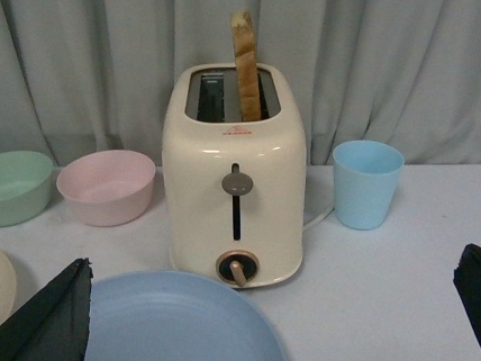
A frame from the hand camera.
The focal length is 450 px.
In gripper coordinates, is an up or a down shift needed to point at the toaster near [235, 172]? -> down
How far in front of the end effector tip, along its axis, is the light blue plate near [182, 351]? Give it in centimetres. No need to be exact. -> about 17 centimetres
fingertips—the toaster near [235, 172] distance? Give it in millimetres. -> about 258 millimetres
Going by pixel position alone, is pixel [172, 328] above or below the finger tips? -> below
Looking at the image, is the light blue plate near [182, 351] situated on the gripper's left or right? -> left
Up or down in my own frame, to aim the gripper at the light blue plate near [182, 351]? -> down
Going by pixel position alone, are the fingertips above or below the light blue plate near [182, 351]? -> above
